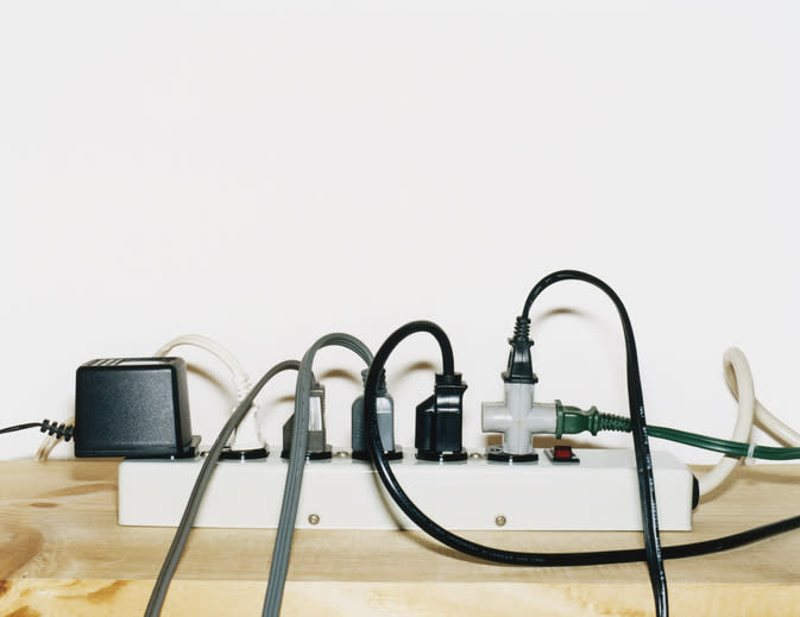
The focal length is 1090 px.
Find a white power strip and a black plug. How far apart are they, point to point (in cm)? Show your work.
White power strip: at (423, 483), depth: about 55.6 cm
Black plug: at (441, 421), depth: about 57.2 cm
Gap across the image: about 3.1 cm
Depth gap = 57.2 - 55.6 = 1.6 cm
Straight-line distance = sqrt(gap across the image^2 + depth gap^2) = sqrt(3.1^2 + 1.6^2) = 3.5 cm
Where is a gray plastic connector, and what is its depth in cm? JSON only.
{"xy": [382, 419], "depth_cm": 57.0}
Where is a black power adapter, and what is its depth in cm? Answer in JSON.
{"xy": [133, 409], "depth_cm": 56.1}
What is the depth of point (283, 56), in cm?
69.9
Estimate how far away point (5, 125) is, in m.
0.71
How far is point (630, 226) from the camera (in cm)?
70.0
